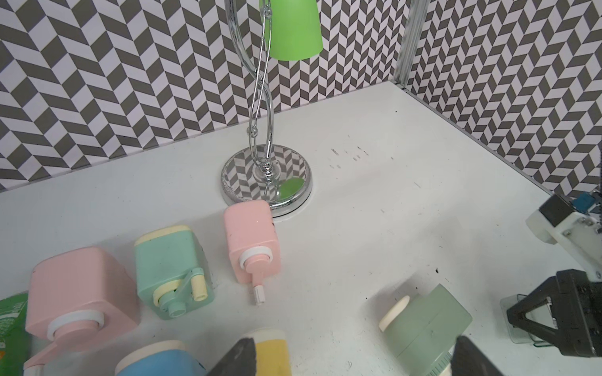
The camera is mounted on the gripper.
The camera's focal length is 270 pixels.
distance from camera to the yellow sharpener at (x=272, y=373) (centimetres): 23
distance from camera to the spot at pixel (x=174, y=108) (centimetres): 51
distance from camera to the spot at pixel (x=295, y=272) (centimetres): 36
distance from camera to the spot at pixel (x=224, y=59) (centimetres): 49
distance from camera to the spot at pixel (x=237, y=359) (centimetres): 8
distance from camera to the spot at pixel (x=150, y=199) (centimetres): 44
